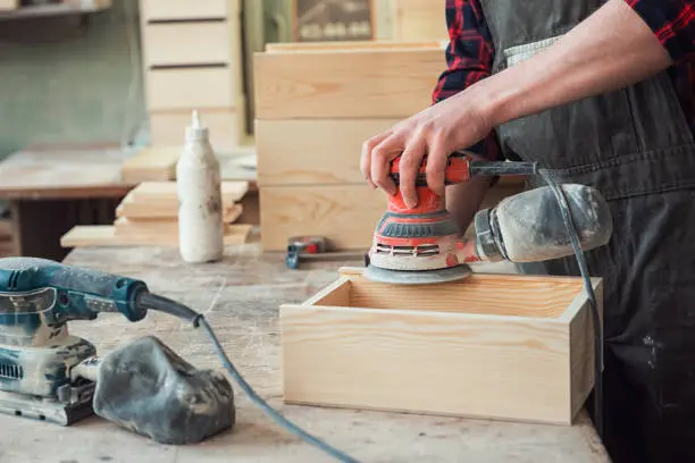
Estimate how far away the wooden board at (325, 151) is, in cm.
236.7
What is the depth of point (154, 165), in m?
3.357
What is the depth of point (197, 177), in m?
2.293
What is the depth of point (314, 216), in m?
2.412
